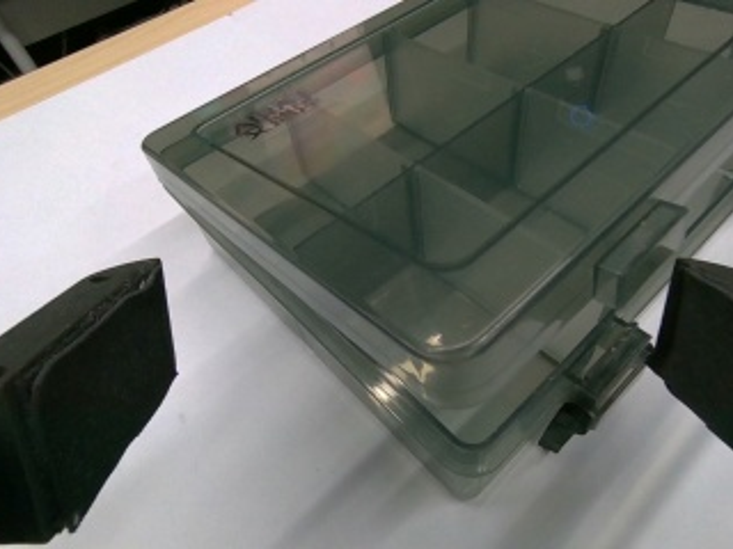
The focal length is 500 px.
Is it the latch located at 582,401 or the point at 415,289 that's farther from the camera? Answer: the point at 415,289
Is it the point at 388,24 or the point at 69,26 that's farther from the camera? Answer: the point at 69,26
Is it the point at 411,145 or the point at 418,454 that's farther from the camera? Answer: the point at 411,145
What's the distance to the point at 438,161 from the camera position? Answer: about 14 centimetres
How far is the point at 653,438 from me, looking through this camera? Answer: about 12 centimetres
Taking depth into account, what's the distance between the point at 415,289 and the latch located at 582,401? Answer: about 6 centimetres
